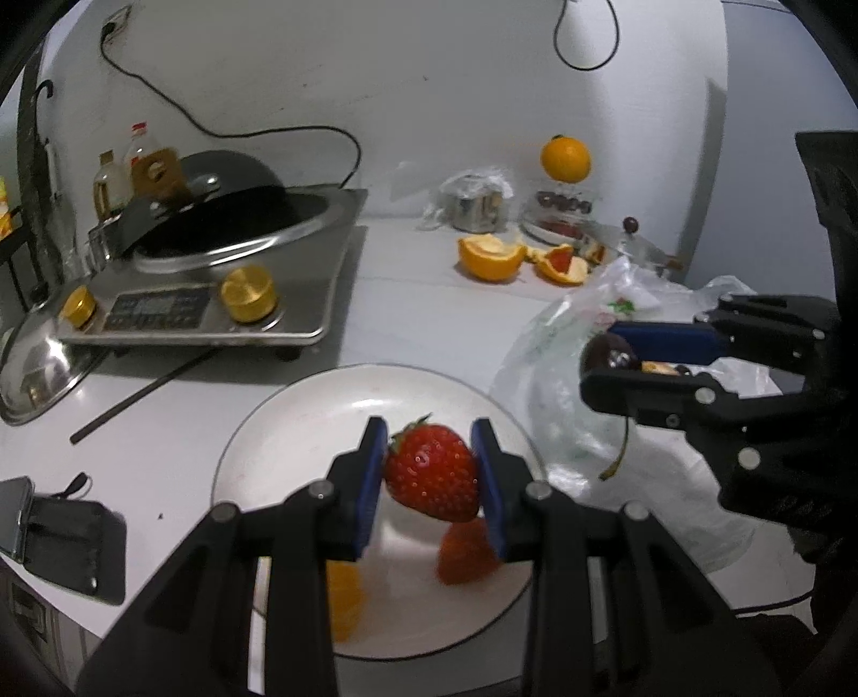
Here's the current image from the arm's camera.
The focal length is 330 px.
Where would you grab the plastic bag at [663, 473], its left or right side, to pull it out toward the nearest side edge of the image? Format: JSON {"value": "right"}
Sharing only one half of the picture, right or left, which half would mostly leave out the plastic bag at [663, 473]? Format: JSON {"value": "left"}
